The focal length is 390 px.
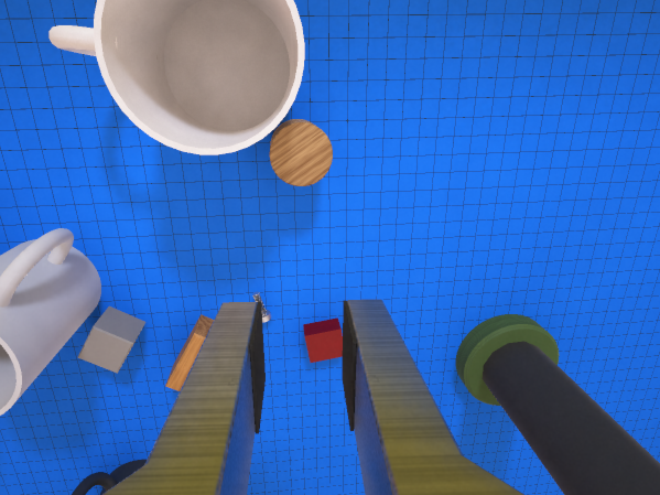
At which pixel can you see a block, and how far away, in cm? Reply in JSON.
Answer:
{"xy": [324, 340], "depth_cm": 33.1}

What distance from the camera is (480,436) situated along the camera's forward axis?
42.1cm

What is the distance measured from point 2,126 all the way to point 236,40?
0.571 ft

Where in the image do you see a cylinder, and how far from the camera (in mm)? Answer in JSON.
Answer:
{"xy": [300, 152], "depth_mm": 244}

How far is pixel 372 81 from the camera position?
0.906ft

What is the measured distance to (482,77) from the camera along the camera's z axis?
0.286 meters

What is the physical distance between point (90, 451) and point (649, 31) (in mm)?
587

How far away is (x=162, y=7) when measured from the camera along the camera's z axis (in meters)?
0.208

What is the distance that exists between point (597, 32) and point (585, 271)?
7.73 inches

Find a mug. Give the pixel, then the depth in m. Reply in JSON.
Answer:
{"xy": [195, 42], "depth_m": 0.247}

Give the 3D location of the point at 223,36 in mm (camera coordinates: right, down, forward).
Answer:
(-72, -141, 249)

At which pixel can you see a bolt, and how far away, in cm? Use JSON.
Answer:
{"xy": [266, 312], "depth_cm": 32.6}

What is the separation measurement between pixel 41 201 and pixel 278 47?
208 millimetres

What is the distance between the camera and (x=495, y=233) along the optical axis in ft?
1.100

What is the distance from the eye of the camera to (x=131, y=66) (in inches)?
7.50

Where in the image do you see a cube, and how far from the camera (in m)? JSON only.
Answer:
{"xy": [111, 340], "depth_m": 0.288}

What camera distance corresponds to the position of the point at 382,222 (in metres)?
0.318

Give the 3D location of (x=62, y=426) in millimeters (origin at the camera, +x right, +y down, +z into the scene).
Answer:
(-248, 165, 349)

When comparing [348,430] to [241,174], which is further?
[348,430]

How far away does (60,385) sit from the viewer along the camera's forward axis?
0.333 metres
